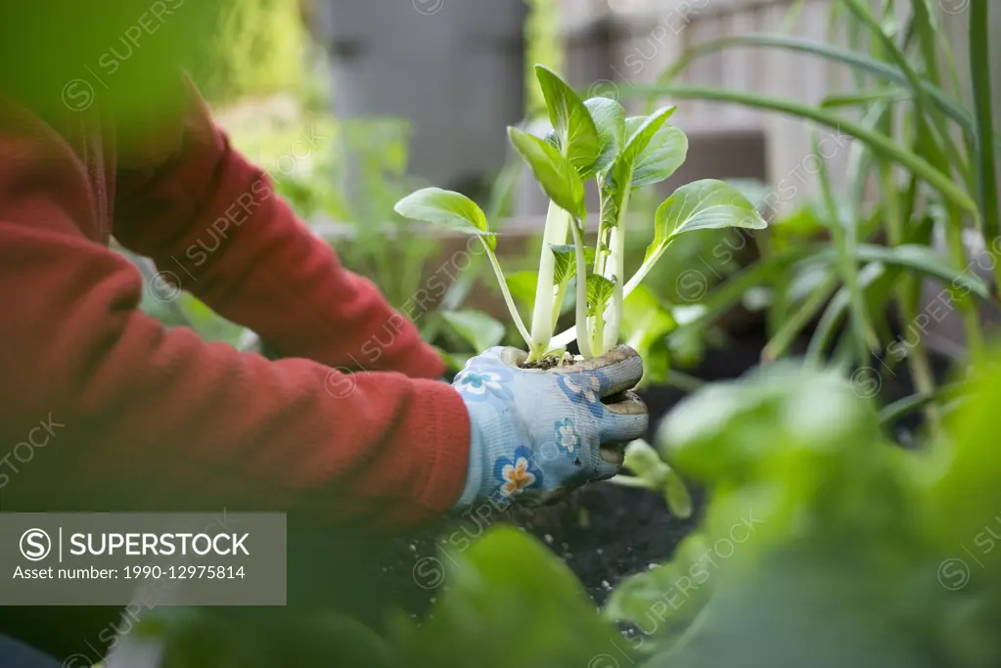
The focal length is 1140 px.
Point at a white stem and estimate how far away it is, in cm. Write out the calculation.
Position in the image: (547, 280)
Edges: (534, 356), (557, 206)
Span in the image = sqrt((557 - 534)**2 + (356 - 206)**2) = 152 px
Actual span ~ 10.2 cm
Depth = focal length * actual span / span in the image = 1140 * 10.2 / 152 = 76.5 cm
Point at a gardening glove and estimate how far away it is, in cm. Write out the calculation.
Position in the image: (547, 424)
Edges: (471, 448), (635, 394)
Span in the image = sqrt((635 - 471)**2 + (448 - 394)**2) = 173 px
Actual span ~ 11.7 cm
Depth = focal length * actual span / span in the image = 1140 * 11.7 / 173 = 77.1 cm
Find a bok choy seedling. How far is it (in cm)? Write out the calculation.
Position in the image: (564, 230)
Edges: (501, 290), (681, 131)
Span in the image = sqrt((681 - 501)**2 + (290 - 131)**2) = 240 px
Actual span ~ 15.2 cm
Depth = focal length * actual span / span in the image = 1140 * 15.2 / 240 = 72.2 cm
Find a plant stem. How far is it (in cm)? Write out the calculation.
Position in the image: (847, 266)
Edges: (816, 138), (866, 362)
Span in the image = sqrt((866 - 816)**2 + (362 - 138)**2) = 230 px
Actual span ~ 21.8 cm
Depth = focal length * actual span / span in the image = 1140 * 21.8 / 230 = 108.1 cm
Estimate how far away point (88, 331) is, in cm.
68.5
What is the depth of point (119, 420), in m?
0.71
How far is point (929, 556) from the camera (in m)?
0.41
